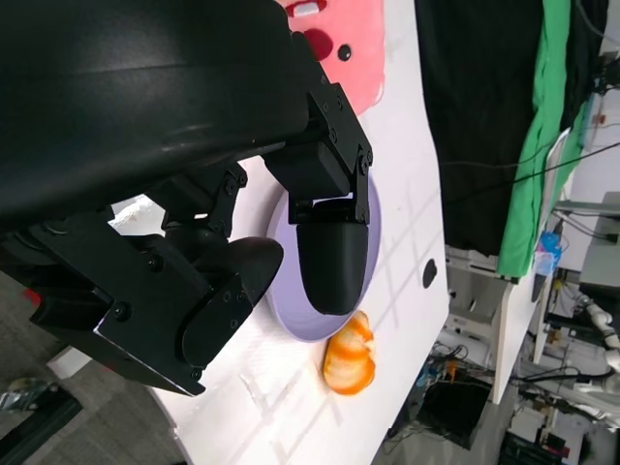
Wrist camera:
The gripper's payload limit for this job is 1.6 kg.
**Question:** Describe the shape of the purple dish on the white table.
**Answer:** The purple dish is round with a smooth, curved rim.

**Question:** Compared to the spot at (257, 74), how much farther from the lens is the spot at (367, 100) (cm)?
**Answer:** Compared with the spot at (257, 74), the spot at (367, 100) is farther from the lens by 20.6 cm.

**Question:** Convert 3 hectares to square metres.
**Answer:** 3 hectares is 30,000 square metres.

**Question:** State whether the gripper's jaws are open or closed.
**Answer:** Open

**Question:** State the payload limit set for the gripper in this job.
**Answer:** The payload limit is 1.6 kg.

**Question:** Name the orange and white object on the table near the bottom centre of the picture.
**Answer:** A bread roll

